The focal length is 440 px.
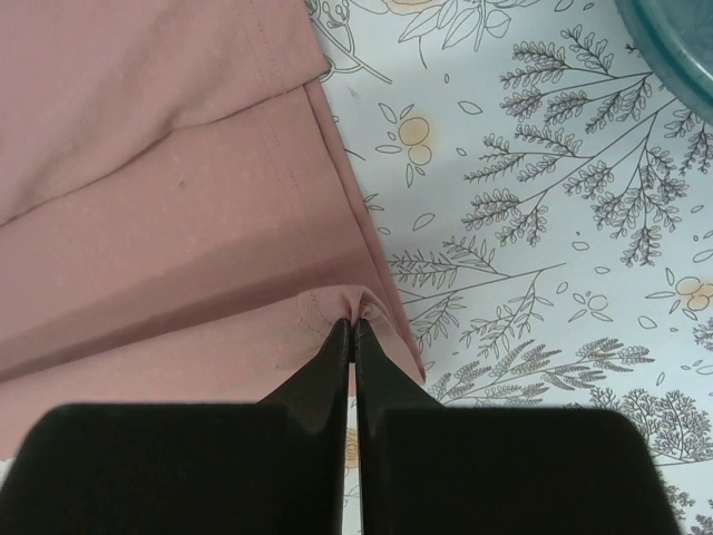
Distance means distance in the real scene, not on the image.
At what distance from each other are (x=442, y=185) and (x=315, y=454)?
0.158 meters

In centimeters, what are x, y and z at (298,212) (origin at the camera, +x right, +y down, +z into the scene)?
(-2.7, -2.8, 20.2)

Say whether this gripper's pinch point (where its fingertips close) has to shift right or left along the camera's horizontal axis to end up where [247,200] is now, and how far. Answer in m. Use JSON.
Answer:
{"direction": "left", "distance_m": 0.050}

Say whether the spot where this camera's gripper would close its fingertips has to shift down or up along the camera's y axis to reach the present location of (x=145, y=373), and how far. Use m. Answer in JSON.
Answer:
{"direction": "down", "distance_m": 0.032}

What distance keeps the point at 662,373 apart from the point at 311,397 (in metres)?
0.197

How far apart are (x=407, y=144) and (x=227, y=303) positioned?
120mm

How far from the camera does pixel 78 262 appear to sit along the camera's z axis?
0.232 m

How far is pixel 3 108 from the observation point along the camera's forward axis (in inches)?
8.16

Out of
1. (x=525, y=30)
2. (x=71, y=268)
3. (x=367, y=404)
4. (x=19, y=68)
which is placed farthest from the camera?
(x=71, y=268)

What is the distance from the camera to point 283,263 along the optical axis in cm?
21.3

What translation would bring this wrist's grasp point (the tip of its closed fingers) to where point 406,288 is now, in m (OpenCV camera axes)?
(0.025, -0.012, 0.060)

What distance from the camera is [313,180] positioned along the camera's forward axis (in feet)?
0.642

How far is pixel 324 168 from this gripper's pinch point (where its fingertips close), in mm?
79

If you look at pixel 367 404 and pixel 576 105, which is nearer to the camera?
pixel 367 404

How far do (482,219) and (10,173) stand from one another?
23.0 centimetres

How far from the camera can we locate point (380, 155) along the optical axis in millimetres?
189

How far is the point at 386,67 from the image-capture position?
0.176 meters

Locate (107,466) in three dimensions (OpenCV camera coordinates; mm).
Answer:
(-18, 14, 31)

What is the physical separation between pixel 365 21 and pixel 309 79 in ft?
0.103

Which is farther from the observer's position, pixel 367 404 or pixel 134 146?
pixel 134 146

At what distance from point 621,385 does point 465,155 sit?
0.443ft

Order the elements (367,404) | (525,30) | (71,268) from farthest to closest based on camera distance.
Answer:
(71,268) > (525,30) > (367,404)

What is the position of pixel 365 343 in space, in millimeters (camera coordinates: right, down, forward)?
(2, 19, 117)

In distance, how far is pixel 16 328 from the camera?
0.255 m

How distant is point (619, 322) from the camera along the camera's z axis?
7.83 inches

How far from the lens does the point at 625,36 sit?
0.159 metres
